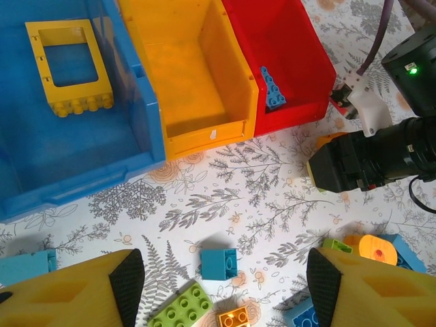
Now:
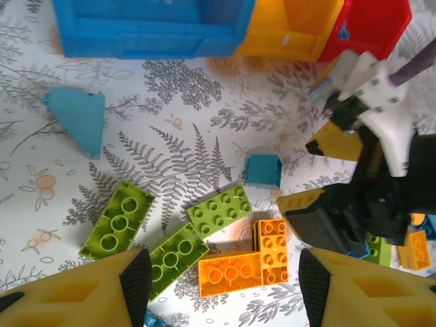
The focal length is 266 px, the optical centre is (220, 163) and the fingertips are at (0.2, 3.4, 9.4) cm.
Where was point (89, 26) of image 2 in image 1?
[15, 202]
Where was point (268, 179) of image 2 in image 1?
[219, 275]
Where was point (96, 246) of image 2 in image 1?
out of view
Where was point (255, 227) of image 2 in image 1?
[218, 321]
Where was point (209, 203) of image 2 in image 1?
[167, 311]
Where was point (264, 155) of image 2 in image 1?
[213, 251]
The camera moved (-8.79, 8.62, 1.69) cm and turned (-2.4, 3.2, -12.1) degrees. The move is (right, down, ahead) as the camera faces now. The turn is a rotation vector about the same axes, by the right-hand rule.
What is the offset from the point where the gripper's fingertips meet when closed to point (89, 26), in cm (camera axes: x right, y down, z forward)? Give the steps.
Match in image 1: (15, 202)
Lens distortion: small
With the camera's turn undone = (15, 202) rotated by (2.4, -3.2, 12.1) degrees = (-12, 145)
Disparity in y = 145 - 26 = 119 px
Pixels from centre = 145 - 163 = -18 px
Depth = (focal length * move down - pixels from centre * move ahead) / disparity = (266 * 8.62 - (-18) * 1.69) / 119 = (2292.92 - (-30.42)) / 119 = 2323.34 / 119 = 19.5 cm
Right of the camera ≈ -9.7 cm
Down from the camera ≈ -10.2 cm
Offset = (right, down, depth) - fingertips = (-9.7, -10.2, 19.5) - (0.2, 3.4, 9.4) = (-9.9, -13.6, 10.1) cm
Between the fingers? no
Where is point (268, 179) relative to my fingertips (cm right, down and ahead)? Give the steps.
Match in image 1: (219, 275)
Lens distortion: small
With the camera's turn undone = (219, 275) rotated by (2.4, -3.2, 12.1) degrees = (182, 258)
Disparity in x = 182 - 268 = -86 px
Pixels from centre = 182 - 220 = -38 px
Depth = (focal length * move right - pixels from centre * move ahead) / disparity = (266 * (-8.79) - (-38) * 1.69) / (-86) = (-2338.14 - (-64.22)) / (-86) = -2273.92 / (-86) = 26.4 cm
Right of the camera = (x - centre x) * depth / focal length = (268 - 220) * 26.4 / 266 = 4.8 cm
Down from the camera = (y - centre y) * depth / focal length = (179 - 163) * 26.4 / 266 = 1.6 cm
Offset = (right, down, depth) - fingertips = (4.8, 1.6, 26.4) - (0.2, 3.4, 9.4) = (4.6, -1.8, 17.0) cm
Between the fingers? no
